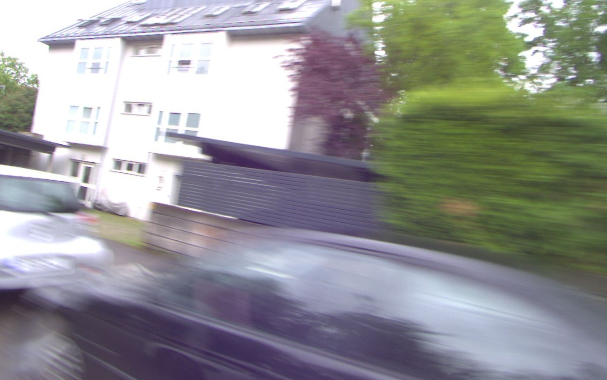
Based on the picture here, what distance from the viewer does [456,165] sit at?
228 inches

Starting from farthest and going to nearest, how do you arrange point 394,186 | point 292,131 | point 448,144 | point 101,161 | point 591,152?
point 101,161 > point 292,131 > point 394,186 > point 448,144 > point 591,152

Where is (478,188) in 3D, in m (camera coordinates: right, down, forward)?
(2.35, -0.01, 5.72)

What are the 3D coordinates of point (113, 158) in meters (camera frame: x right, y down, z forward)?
(-9.21, -1.46, 19.55)

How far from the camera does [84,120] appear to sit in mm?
19898

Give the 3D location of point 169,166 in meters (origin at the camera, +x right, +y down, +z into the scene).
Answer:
(-5.93, -1.01, 18.00)

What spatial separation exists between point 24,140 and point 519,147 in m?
21.1

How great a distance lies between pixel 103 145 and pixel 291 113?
1053 centimetres

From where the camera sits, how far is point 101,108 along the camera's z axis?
19.5 metres

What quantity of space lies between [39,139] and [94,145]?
4.97m

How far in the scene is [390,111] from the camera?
6273 millimetres

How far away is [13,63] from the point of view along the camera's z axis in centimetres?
5688

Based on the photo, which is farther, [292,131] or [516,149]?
[292,131]

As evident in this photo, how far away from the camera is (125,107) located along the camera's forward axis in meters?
20.0

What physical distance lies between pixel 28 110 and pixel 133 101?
783cm

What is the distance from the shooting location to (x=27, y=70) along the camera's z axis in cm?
5906

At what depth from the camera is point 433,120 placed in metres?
6.02

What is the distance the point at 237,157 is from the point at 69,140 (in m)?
14.5

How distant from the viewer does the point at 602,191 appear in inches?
211

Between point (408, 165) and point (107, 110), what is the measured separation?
17.6 meters

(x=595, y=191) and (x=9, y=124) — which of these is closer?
(x=595, y=191)

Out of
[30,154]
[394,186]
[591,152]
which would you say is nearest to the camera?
[591,152]

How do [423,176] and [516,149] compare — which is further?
[423,176]
